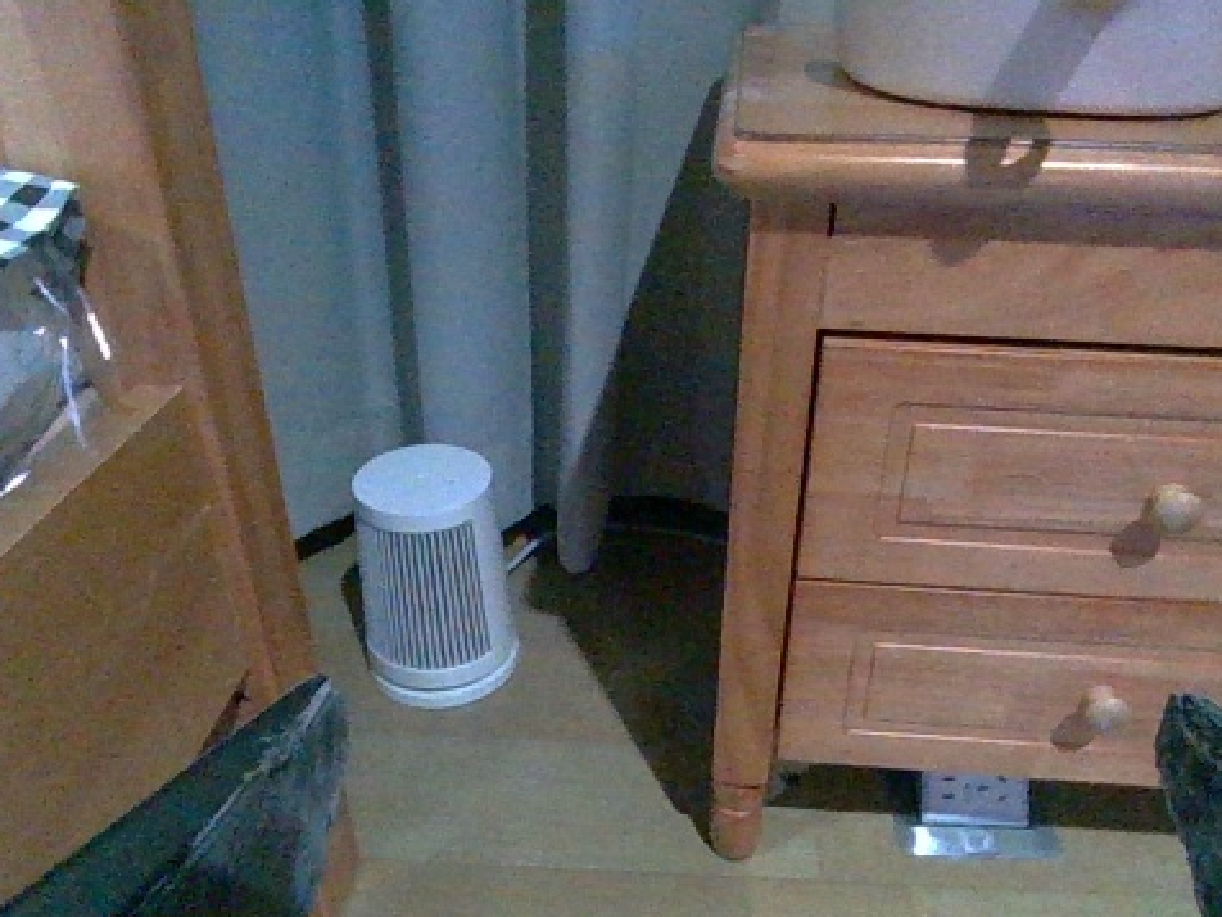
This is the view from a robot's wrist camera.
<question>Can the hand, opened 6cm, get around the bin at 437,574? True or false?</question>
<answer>False</answer>
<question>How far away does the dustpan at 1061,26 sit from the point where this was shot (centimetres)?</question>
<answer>In camera coordinates, the dustpan at 1061,26 has a depth of 44.2cm.</answer>
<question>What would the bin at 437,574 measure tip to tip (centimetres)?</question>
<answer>Measured along its longest side, the bin at 437,574 is about 22.0cm.</answer>
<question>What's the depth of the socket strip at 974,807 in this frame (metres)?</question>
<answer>The socket strip at 974,807 has a depth from the camera of 0.736m.</answer>
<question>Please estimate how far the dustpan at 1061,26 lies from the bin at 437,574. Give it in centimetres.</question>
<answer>Between the dustpan at 1061,26 and the bin at 437,574, the distance is 56.7cm.</answer>
